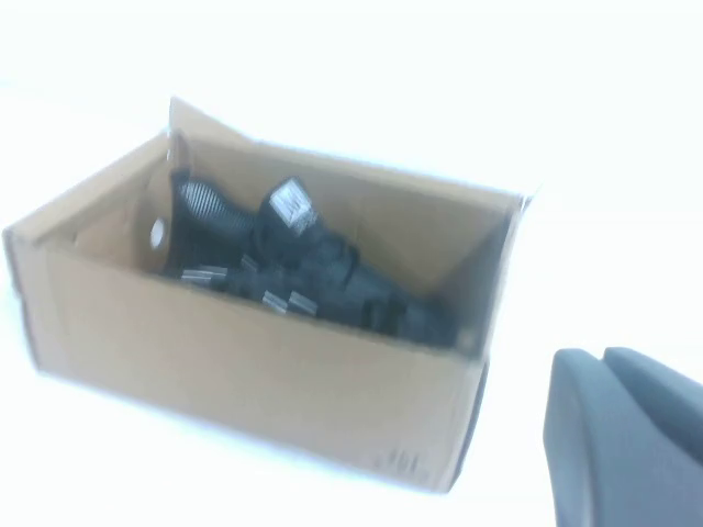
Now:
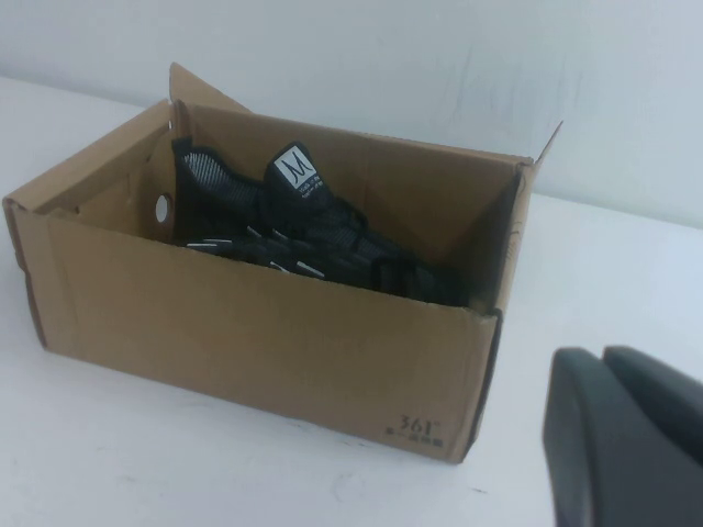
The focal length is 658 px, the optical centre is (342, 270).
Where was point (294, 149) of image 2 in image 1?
[291, 184]
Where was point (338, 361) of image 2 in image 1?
[328, 399]
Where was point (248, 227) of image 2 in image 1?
[243, 258]
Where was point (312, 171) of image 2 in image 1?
[307, 206]
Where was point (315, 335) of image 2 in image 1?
[306, 373]
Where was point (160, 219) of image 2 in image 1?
[156, 242]
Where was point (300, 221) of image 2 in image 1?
[294, 253]
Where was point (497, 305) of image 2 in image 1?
[484, 349]
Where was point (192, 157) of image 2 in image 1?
[189, 187]
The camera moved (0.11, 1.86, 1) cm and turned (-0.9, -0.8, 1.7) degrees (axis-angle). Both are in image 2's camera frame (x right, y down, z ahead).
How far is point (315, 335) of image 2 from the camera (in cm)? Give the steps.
In image 1: (306, 373)
Lens distortion: small
Corrected for the turn = (306, 373) rotated by (0.9, 0.8, -1.7) degrees = (318, 363)
Shift in y = 363 - 335 = 28 px
Pixels from centre = 363 - 270 = 93 px
Depth = (focal length * move down - pixels from centre * move ahead) / shift = (658 * 1.86 - 93 * 1) / 28 = (1223.88 - 93) / 28 = 1130.88 / 28 = 40.4 cm
